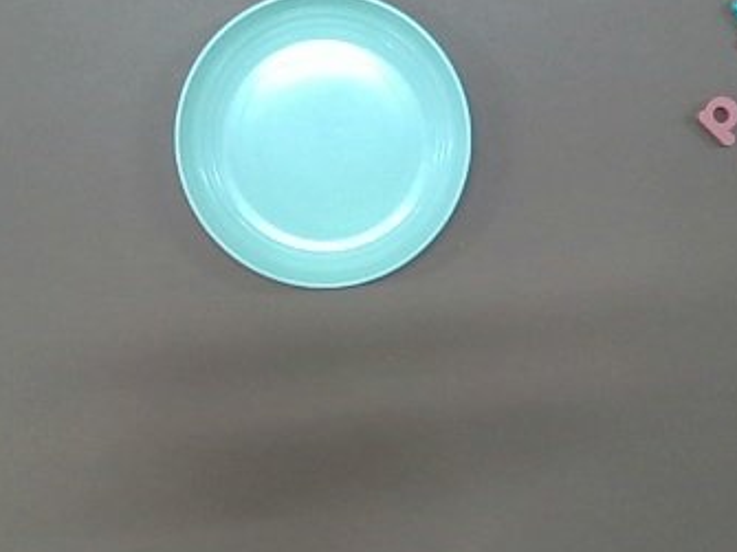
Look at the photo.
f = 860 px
Estimate the distance from the camera to the point at (313, 126).
That's 23.0 in.

I'm wondering how far the point at (313, 126) is from the point at (181, 546).
I'd say 13.1 in.

How far is the point at (104, 245) from me, looking through this camera?
23.7 in from the camera.

What distance separates the point at (104, 245) from the point at (346, 348)?
They're about 7.4 in apart.

Camera-to-point at (238, 520) range?
The point at (238, 520) sits about 25.3 in away.

Any idea how far the point at (656, 458) is from the point at (238, 520)?
Around 12.5 in, point to point.

What's the depth to the point at (691, 542)?
The point at (691, 542) sits about 25.8 in away.

